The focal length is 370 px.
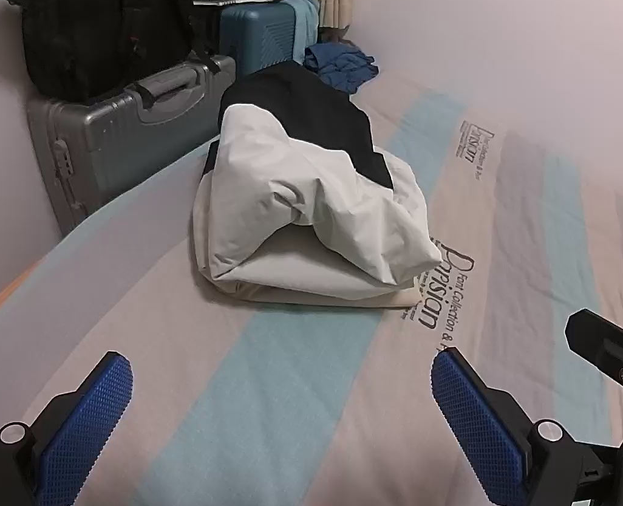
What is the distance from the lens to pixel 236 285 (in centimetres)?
42.6

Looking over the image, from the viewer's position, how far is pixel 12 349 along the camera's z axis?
0.314 m

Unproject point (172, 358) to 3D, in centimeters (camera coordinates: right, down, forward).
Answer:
(-14.0, 10.8, 35.8)

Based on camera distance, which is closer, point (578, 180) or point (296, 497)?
point (296, 497)

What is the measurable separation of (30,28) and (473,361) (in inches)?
32.83

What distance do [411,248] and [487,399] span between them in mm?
297

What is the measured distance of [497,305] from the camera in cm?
52.0

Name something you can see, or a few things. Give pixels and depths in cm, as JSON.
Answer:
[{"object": "silver suitcase", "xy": [120, 141], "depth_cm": 56.6}]

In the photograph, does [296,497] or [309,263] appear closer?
[296,497]

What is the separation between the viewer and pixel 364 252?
1.208 feet

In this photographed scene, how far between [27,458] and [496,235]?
728 millimetres

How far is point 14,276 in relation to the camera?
695mm

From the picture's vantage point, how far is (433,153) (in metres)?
0.829

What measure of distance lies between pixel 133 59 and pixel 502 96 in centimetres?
102.2

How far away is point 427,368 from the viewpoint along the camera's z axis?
1.365 feet

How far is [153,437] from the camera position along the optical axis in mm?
294

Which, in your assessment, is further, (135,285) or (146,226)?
(146,226)

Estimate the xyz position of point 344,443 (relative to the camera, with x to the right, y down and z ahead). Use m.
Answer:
(0.034, 0.181, 0.331)
